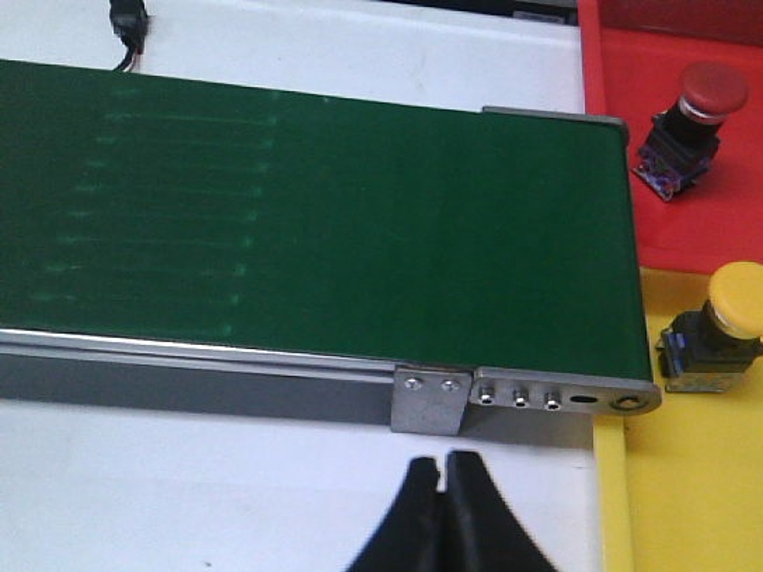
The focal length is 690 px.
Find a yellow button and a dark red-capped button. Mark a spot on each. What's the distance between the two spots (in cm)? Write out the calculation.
Yellow button: pixel (752, 300), depth ≈ 30.5 cm
Dark red-capped button: pixel (716, 87), depth ≈ 37.3 cm
Gap in the image plane ≈ 11.6 cm
Depth gap = 37.3 - 30.5 = 6.8 cm
Distance = sqrt(gap in the image plane^2 + depth gap^2) = sqrt(11.6^2 + 6.8^2) = 13.4 cm
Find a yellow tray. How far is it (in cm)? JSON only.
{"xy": [749, 536], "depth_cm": 32.8}
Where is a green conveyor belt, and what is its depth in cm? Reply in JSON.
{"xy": [176, 209], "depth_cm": 30.8}
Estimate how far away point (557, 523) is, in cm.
32.5
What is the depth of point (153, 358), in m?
0.28
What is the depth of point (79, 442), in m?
0.32
